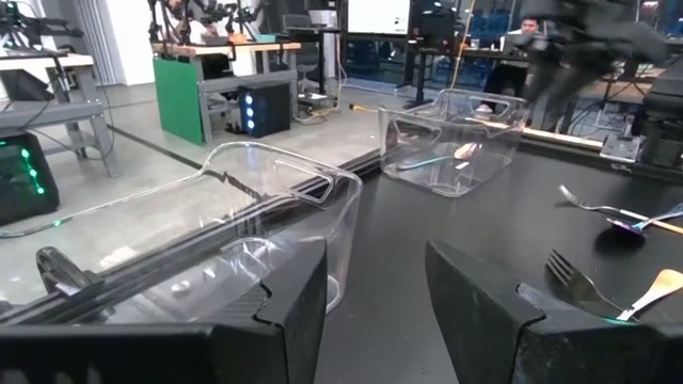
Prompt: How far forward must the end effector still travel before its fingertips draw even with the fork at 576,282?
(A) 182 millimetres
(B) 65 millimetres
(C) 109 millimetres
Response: (A)

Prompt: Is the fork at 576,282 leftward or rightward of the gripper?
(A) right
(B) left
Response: (A)

